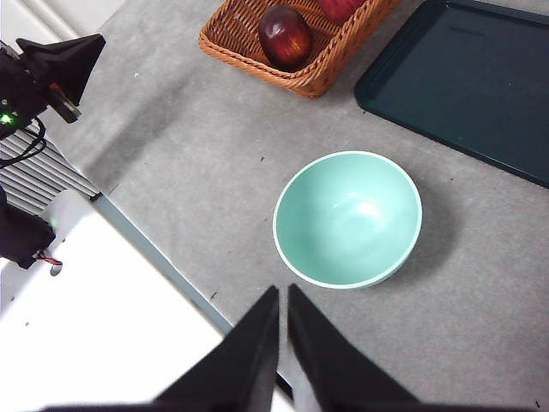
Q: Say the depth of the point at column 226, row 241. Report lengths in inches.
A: 16.1 in.
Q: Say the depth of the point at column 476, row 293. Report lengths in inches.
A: 11.9 in.
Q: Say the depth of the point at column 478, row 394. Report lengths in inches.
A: 10.8 in.
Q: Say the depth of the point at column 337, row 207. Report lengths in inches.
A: 14.5 in.
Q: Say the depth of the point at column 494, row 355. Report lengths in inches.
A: 11.0 in.
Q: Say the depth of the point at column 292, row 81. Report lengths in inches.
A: 15.2 in.
